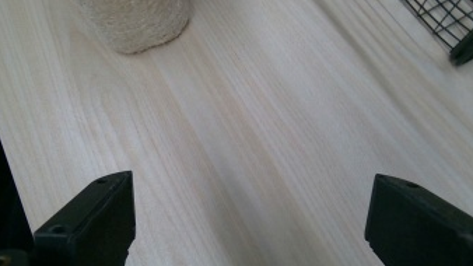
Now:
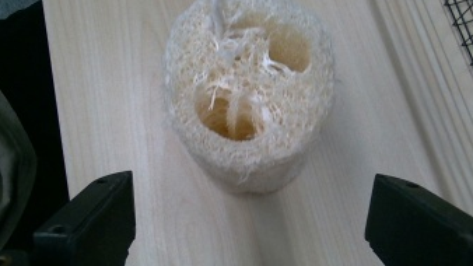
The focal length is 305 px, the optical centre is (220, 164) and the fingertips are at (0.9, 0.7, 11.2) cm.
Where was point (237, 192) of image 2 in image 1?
[139, 51]
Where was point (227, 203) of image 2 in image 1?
[134, 66]
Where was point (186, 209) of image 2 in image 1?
[98, 81]
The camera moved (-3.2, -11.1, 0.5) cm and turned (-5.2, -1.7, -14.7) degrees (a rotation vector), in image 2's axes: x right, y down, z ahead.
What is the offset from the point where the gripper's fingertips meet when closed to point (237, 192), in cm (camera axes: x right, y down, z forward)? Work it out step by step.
Match in image 1: (139, 51)
Lens distortion: small
Corrected for the turn = (139, 51) rotated by (5.2, 1.7, 14.7) degrees = (181, 3)
Disparity in y = 3 − 192 = -189 px
Pixels from centre = 3 − 164 = -161 px
Depth = (focal length × move down − pixels from centre × move ahead) ÷ disparity = (305 × (-11.1) − (-161) × 0.5) ÷ (-189) = (-3385.5 − (-80.5)) ÷ (-189) = -3305 ÷ (-189) = 17.5 cm
Right of the camera = (x − centre x) × depth ÷ focal length = (237 − 220) × 17.5 ÷ 305 = 1.0 cm
Down from the camera = (y − centre y) × depth ÷ focal length = (192 − 164) × 17.5 ÷ 305 = 1.6 cm
From the fingertips = (right, down, depth) − fingertips = (1.0, 1.6, 17.5) − (0.9, 0.7, 11.2) = (0.1, 0.9, 6.3) cm
Between the fingers? no
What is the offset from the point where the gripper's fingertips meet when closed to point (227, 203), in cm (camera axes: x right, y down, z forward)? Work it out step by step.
Match in image 1: (134, 66)
Lens distortion: small
Corrected for the turn = (134, 66) rotated by (5.2, 1.7, 14.7) degrees = (173, 17)
Disparity in y = 17 − 203 = -186 px
Pixels from centre = 17 − 164 = -147 px
Depth = (focal length × move down − pixels from centre × move ahead) ÷ disparity = (305 × (-11.1) − (-147) × 0.5) ÷ (-186) = (-3385.5 − (-73.5)) ÷ (-186) = -3312 ÷ (-186) = 17.8 cm
Right of the camera = (x − centre x) × depth ÷ focal length = (227 − 220) × 17.8 ÷ 305 = 0.4 cm
Down from the camera = (y − centre y) × depth ÷ focal length = (203 − 164) × 17.8 ÷ 305 = 2.3 cm
From the fingertips = (right, down, depth) − fingertips = (0.4, 2.3, 17.8) − (0.9, 0.7, 11.2) = (-0.5, 1.6, 6.6) cm
Between the fingers? no
